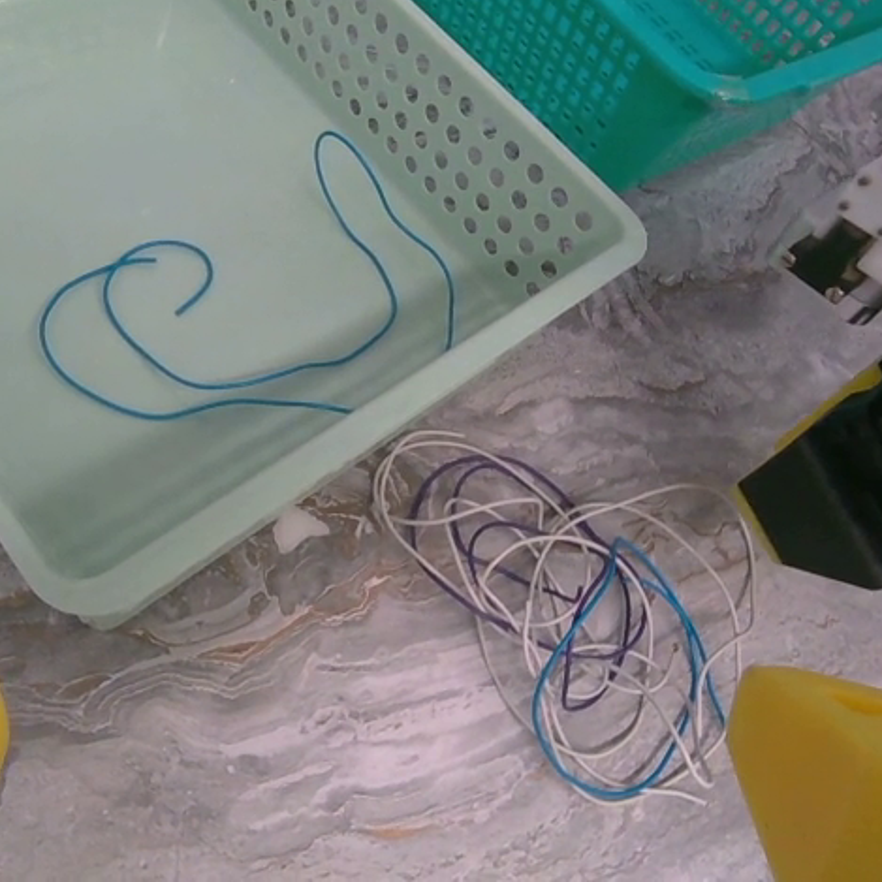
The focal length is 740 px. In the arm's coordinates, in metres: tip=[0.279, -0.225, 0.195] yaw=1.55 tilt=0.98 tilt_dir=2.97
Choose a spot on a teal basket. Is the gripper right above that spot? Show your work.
Teal basket: pixel (649, 74)
Going straight down, the gripper lands at: (249, 795)
Gap right in the image ≈ 0.146 m
Gap up in the image ≈ 0.283 m
Image right, in the arm's axes = (cos(yaw), sin(yaw)) = (cos(1.55), sin(1.55)) = (0.021, 1.000)
Image up, in the arm's axes = (-sin(yaw), cos(yaw)) = (-1.000, 0.021)
Move = gap right × image right + gap up × image up = 0.146 × (0.021, 1.000) + 0.283 × (-1.000, 0.021) = (-0.280, 0.152) m
Goal = tip + move = (0.279, -0.225) + (-0.280, 0.152) = (-0.001, -0.073) m
Length of the move = √((-0.280)² + 0.152²) = 0.319 m
Lined up (within 0.02 m)? 0.319 ≥ 0.02, so no
